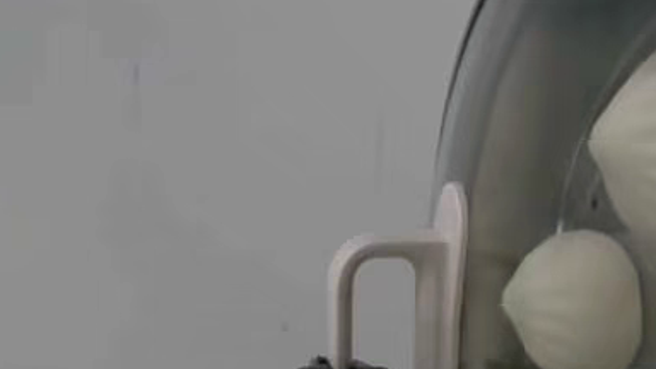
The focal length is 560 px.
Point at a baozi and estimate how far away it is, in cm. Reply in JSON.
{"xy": [573, 287], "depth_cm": 25.8}
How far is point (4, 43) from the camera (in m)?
0.49
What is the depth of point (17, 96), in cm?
49.6
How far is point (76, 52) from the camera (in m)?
0.49
